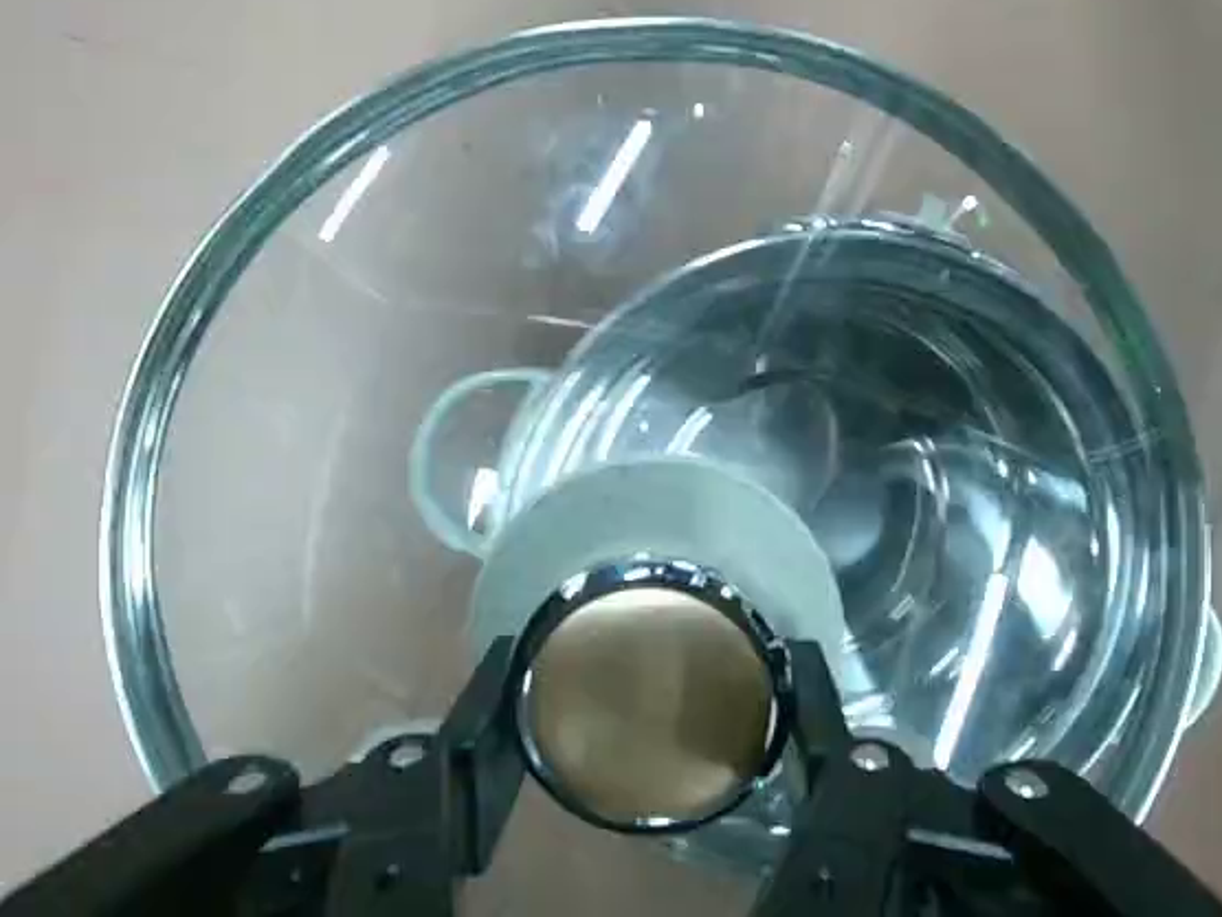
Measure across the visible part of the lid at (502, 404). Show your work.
Actual span ≈ 22.7 cm
Opposite edges: (128, 393), (1187, 426)
Apparent span = √((1187 − 128)² + (426 − 393)²) = 1060 px
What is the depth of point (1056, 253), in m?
0.192
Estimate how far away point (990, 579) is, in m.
0.219
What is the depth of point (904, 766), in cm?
10.5
